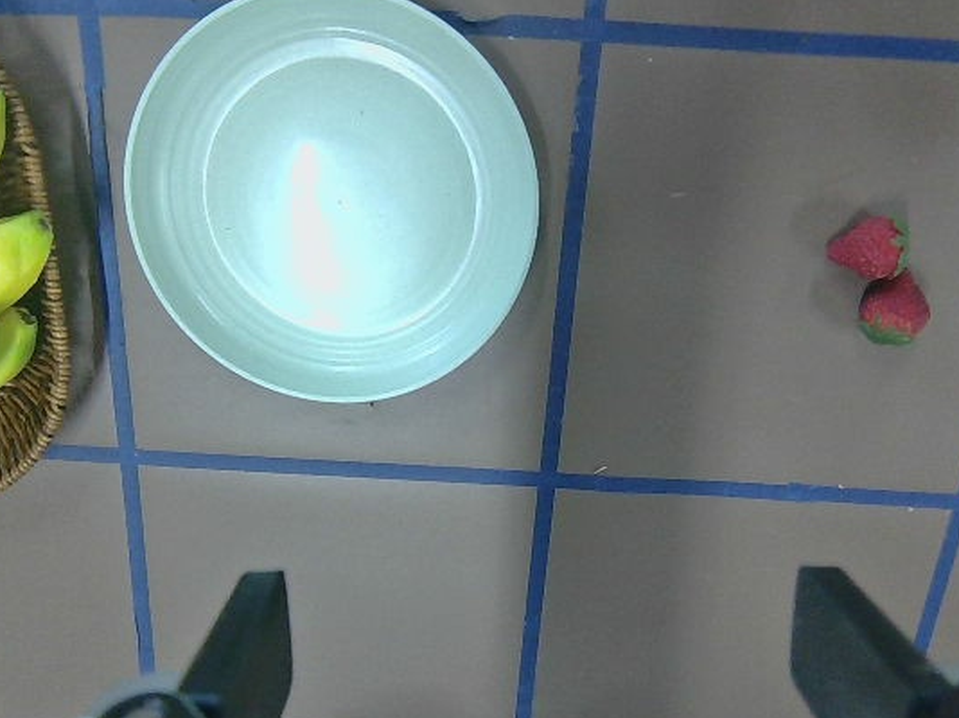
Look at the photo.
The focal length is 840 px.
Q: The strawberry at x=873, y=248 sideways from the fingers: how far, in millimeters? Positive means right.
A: 171
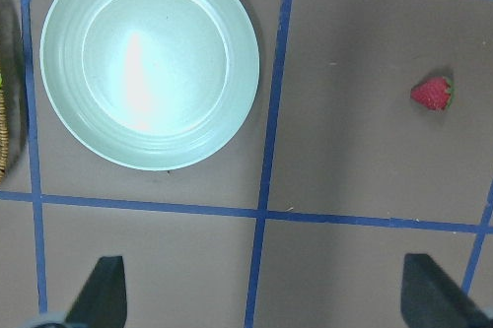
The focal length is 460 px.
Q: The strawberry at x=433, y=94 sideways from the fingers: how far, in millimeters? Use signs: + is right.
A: 167
